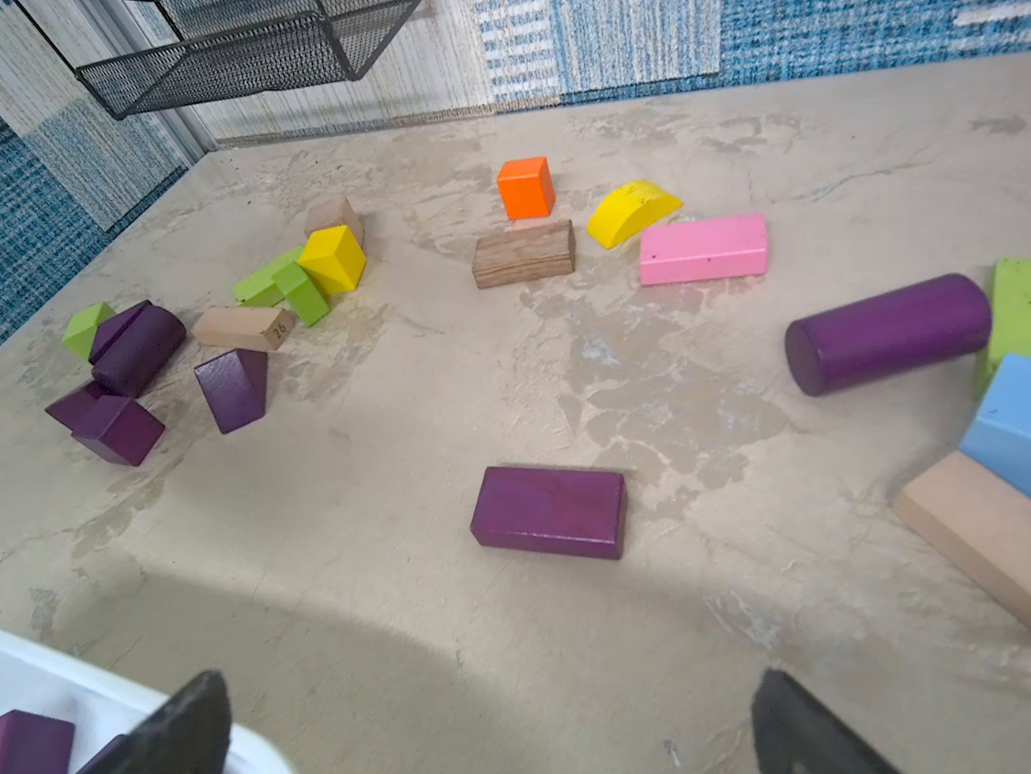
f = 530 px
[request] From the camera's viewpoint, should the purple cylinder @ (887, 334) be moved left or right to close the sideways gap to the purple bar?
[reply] left
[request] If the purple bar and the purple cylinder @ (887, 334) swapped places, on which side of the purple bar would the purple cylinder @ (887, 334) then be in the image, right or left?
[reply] left
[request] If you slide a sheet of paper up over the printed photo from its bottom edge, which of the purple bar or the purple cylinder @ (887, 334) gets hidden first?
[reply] the purple bar
